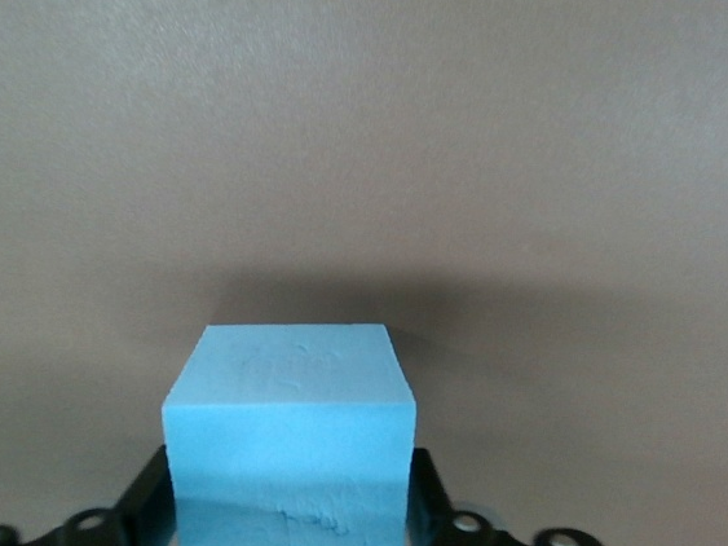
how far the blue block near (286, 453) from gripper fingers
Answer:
4.4 cm
